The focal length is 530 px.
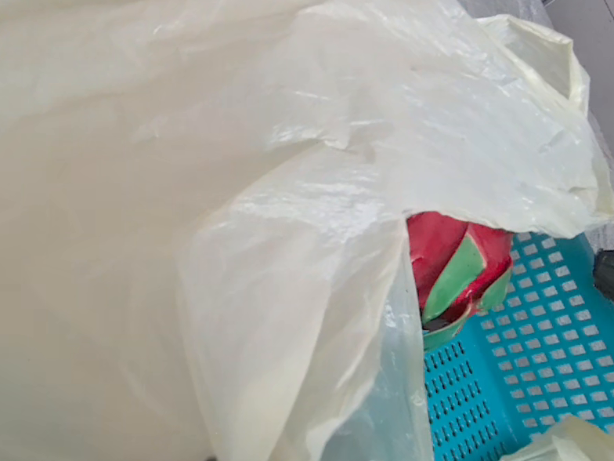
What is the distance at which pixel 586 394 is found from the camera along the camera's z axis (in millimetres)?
426

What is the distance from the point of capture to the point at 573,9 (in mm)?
830

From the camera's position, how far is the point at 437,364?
0.44 metres

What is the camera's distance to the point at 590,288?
0.41 metres

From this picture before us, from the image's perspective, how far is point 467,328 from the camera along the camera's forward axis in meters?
0.47

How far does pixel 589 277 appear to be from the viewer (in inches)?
16.27

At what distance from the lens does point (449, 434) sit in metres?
0.42

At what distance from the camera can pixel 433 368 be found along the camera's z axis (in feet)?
1.43

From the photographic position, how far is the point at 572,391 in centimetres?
43.3
